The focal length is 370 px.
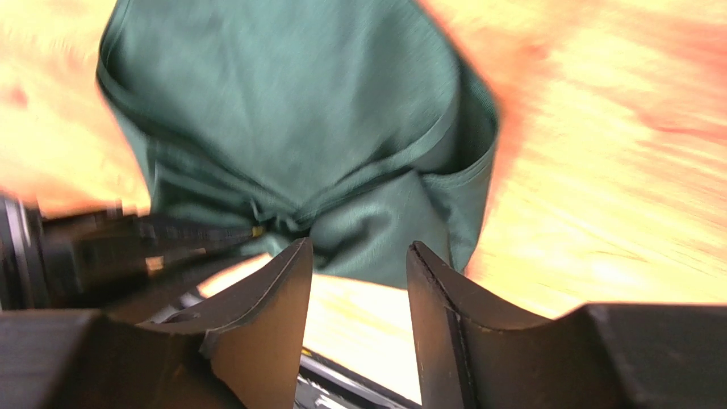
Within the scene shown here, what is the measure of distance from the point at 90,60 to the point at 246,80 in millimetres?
125

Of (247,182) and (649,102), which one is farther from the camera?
(247,182)

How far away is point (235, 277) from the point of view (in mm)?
297

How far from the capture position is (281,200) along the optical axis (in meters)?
0.243

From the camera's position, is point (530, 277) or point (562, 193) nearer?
point (562, 193)

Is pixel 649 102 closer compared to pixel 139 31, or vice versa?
pixel 649 102

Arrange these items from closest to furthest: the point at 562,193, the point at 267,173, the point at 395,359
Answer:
the point at 562,193 → the point at 267,173 → the point at 395,359

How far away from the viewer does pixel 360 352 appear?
28.6 cm

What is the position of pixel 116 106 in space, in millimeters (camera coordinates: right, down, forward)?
(-166, -66, 248)

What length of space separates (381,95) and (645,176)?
0.428 ft

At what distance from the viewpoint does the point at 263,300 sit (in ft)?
0.275

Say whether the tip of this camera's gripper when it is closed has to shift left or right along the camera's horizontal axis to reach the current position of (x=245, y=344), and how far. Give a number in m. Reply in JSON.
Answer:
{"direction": "left", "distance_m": 0.020}

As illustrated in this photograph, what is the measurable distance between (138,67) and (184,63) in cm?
3.8

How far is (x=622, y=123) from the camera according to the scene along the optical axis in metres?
0.161

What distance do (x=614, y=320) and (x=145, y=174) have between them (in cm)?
29.6

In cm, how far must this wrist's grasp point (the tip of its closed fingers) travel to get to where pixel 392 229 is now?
5.9

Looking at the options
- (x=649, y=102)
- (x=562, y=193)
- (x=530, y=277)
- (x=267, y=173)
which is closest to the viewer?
(x=649, y=102)

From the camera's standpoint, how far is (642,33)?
14.5cm

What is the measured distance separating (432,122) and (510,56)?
4.6cm

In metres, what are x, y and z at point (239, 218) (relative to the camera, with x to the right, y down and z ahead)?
(-0.081, 0.010, 0.249)

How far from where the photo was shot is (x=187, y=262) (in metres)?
0.204

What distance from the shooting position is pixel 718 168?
15.6 cm

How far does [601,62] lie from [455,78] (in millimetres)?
60

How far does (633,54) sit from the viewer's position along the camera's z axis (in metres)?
0.149

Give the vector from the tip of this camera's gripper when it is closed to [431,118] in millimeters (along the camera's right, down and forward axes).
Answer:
(38, -60, 37)

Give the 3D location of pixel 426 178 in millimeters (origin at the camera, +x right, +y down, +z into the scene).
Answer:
(36, -14, 198)

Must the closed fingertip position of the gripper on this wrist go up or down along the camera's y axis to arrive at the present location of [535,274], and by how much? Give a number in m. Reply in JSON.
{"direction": "down", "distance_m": 0.023}
